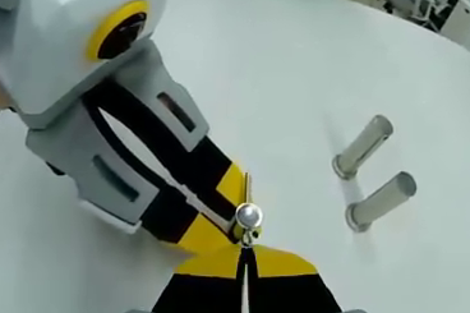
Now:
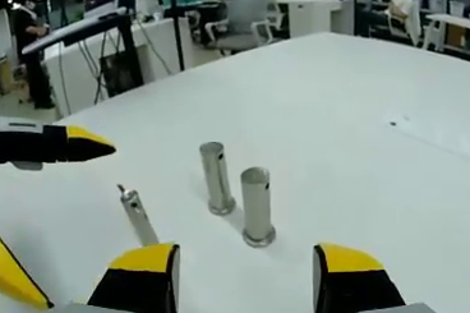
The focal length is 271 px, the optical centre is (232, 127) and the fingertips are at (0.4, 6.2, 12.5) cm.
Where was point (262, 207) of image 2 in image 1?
[384, 208]
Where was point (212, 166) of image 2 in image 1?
[371, 139]
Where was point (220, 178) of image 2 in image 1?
[367, 151]
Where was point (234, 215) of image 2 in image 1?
[349, 184]
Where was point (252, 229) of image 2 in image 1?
[359, 211]
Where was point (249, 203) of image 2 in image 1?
[379, 197]
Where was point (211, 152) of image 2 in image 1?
[380, 130]
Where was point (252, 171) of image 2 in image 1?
[404, 177]
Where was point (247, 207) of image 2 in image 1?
[374, 197]
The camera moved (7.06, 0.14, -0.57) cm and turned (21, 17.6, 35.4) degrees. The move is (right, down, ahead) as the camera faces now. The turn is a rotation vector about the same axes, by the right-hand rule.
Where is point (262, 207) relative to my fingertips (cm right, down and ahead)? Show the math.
Same point in image 1: (384, 208)
Lens distortion: too large to triangulate
Estimated depth ≈ 17.9 cm
Right of the camera ≈ 2.0 cm
Down from the camera ≈ 5.5 cm
From the fingertips = (right, down, depth) − fingertips = (2.0, 5.5, 17.9) − (0.4, 6.2, 12.5) = (1.6, -0.7, 5.4) cm
Between the fingers? no
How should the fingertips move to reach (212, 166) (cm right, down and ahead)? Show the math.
Same point in image 1: (371, 139)
Lens distortion: too large to triangulate
Estimated depth ≈ 20.9 cm
Right of the camera = (x − centre x) × depth / focal length = (212 − 232) × 20.9 / 271 = -1.5 cm
Down from the camera = (y − centre y) × depth / focal length = (166 − 127) × 20.9 / 271 = 3.0 cm
From the fingertips = (right, down, depth) − fingertips = (-1.5, 3.0, 20.9) − (0.4, 6.2, 12.5) = (-1.9, -3.2, 8.4) cm
Between the fingers? no
